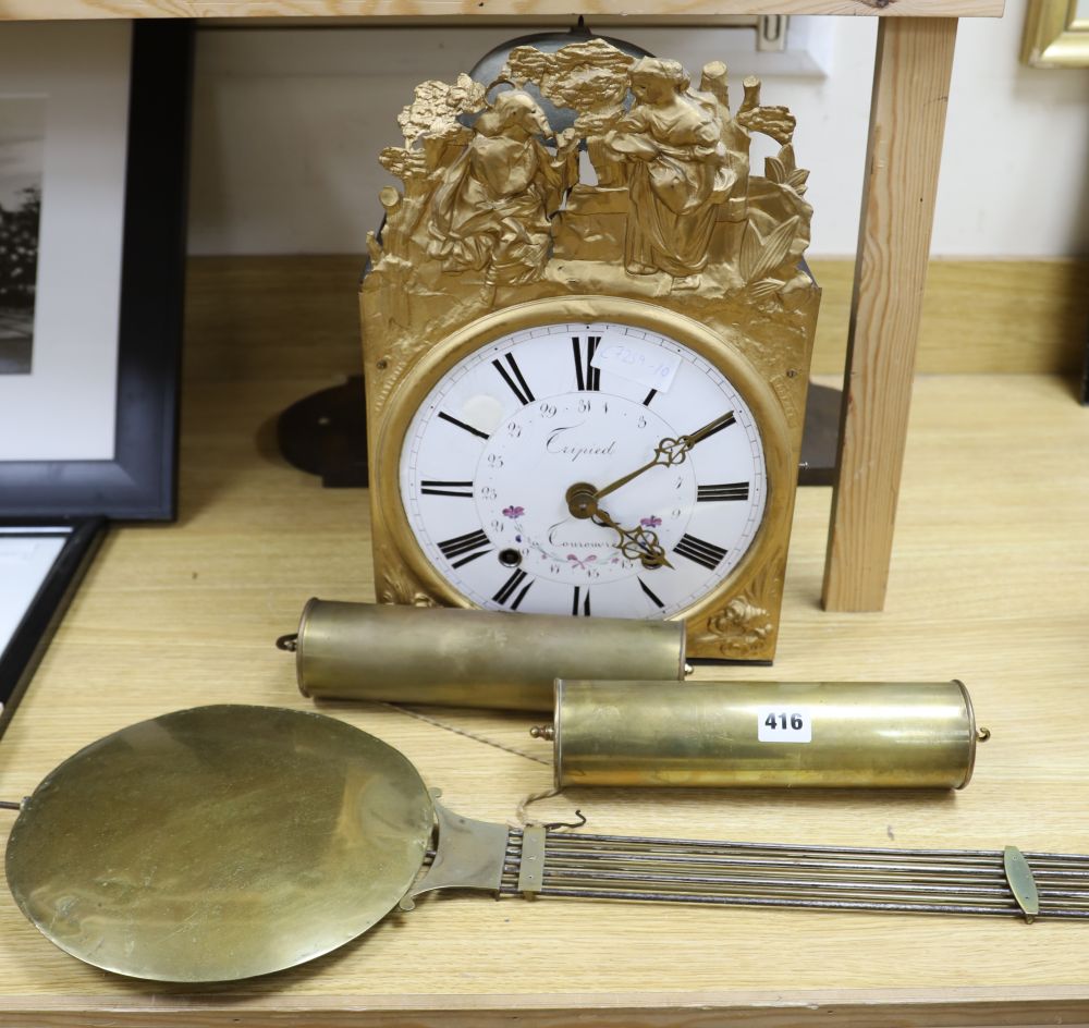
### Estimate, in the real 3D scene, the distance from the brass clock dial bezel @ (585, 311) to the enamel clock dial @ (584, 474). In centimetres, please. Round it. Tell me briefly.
It comes to 10 centimeters.

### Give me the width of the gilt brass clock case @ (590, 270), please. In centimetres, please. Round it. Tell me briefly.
Roughly 26 centimeters.

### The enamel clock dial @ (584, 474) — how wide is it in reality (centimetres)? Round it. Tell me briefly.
22 centimeters or so.

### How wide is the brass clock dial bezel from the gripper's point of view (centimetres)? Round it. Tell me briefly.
I'd say 24 centimeters.

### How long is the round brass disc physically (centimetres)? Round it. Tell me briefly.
Roughly 23 centimeters.

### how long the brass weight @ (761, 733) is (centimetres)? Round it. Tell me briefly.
Estimated 26 centimeters.

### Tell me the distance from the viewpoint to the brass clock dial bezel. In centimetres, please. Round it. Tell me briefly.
Depth: 116 centimeters.

